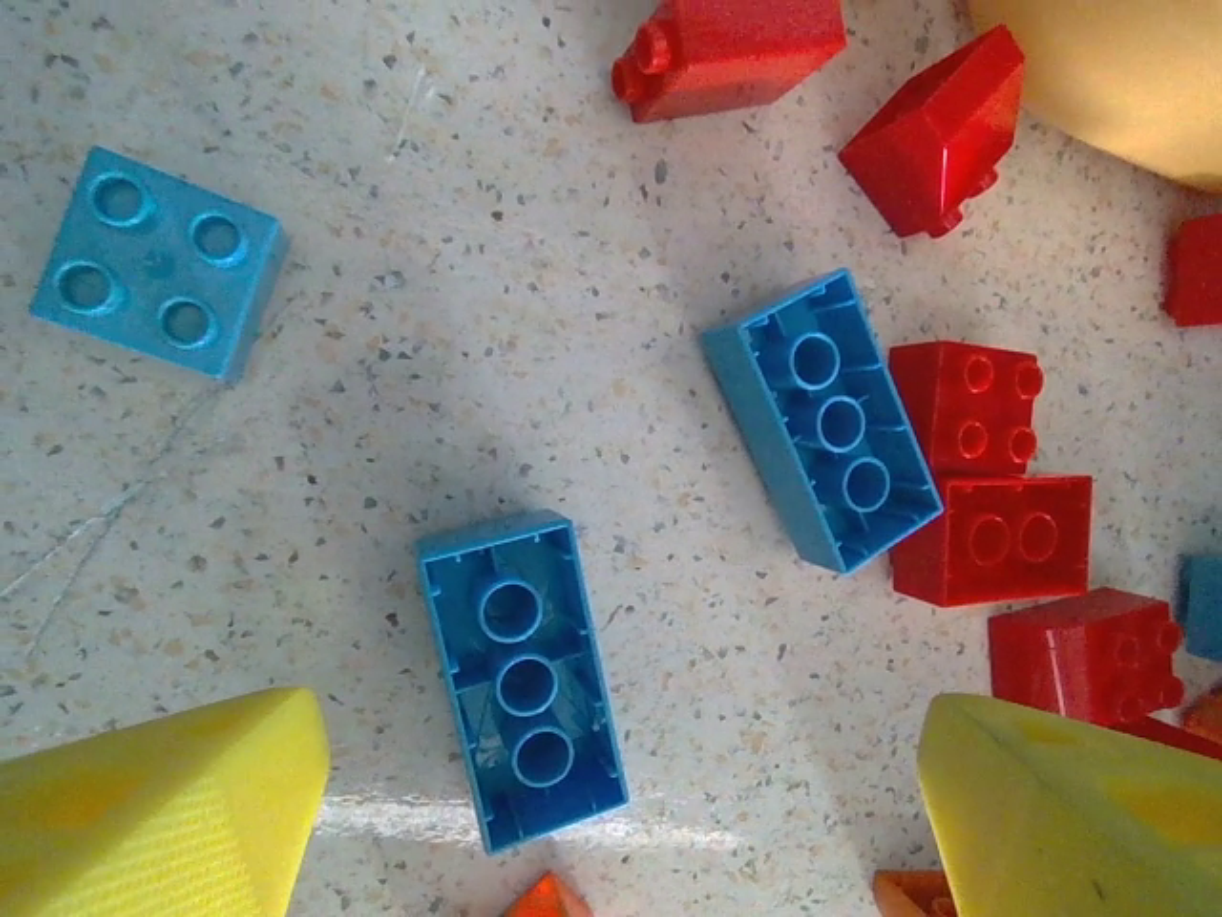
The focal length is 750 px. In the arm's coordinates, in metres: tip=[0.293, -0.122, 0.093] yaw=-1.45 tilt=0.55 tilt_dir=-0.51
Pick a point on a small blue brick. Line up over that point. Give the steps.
Small blue brick: at (163, 268)
Where the gripper would land: (520, 616)
Gap right in the image ≈ -0.063 m
Gap up in the image ≈ 0.066 m
Image right, in the arm's axes = (cos(yaw), sin(yaw)) = (cos(-1.45), sin(-1.45)) = (0.121, -0.993)
Image up, in the arm's axes = (-sin(yaw), cos(yaw)) = (0.993, 0.121)
Move = gap right · image right + gap up · image up = -0.063 · (0.121, -0.993) + 0.066 · (0.993, 0.121) = (0.058, 0.071) m
New position = tip + move = (0.293, -0.122) + (0.058, 0.071) = (0.351, -0.051) m
Distance to move = √(0.058² + 0.071²) = 0.092 m
Lined up before the move (within 0.02 m)? 0.092 ≥ 0.02, so no
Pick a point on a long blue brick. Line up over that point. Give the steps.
Long blue brick: at (503, 583)
Where the gripper would land: (520, 616)
Gap right in the image ≈ -0.003 m
Gap up in the image ≈ 0.007 m
Image right, in the arm's axes = (cos(yaw), sin(yaw)) = (cos(-1.45), sin(-1.45)) = (0.121, -0.993)
Image up, in the arm's axes = (-sin(yaw), cos(yaw)) = (0.993, 0.121)
Move = gap right · image right + gap up · image up = -0.003 · (0.121, -0.993) + 0.007 · (0.993, 0.121) = (0.007, 0.004) m
New position = tip + move = (0.293, -0.122) + (0.007, 0.004) = (0.300, -0.118) m
Distance to move = √(0.007² + 0.004²) = 0.008 m
Lined up before the move (within 0.02 m)? 0.008 < 0.02, so yes
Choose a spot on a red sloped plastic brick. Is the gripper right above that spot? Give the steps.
Red sloped plastic brick: at (927, 153)
Where the gripper would land: (520, 616)
Gap right in the image ≈ 0.094 m
Gap up in the image ≈ 0.101 m
Image right, in the arm's axes = (cos(yaw), sin(yaw)) = (cos(-1.45), sin(-1.45)) = (0.121, -0.993)
Image up, in the arm's axes = (-sin(yaw), cos(yaw)) = (0.993, 0.121)
Move = gap right · image right + gap up · image up = 0.094 · (0.121, -0.993) + 0.101 · (0.993, 0.121) = (0.112, -0.081) m
New position = tip + move = (0.293, -0.122) + (0.112, -0.081) = (0.405, -0.203) m
Distance to move = √(0.112² + (-0.081)²) = 0.138 m
Lined up (within 0.02 m)? 0.138 ≥ 0.02, so no
